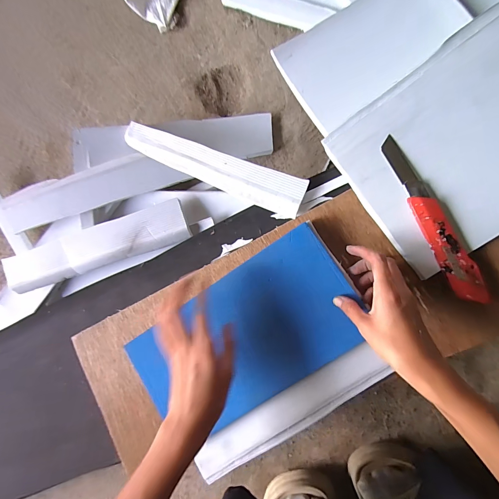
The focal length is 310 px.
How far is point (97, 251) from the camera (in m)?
0.450
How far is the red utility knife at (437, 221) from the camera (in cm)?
34.7
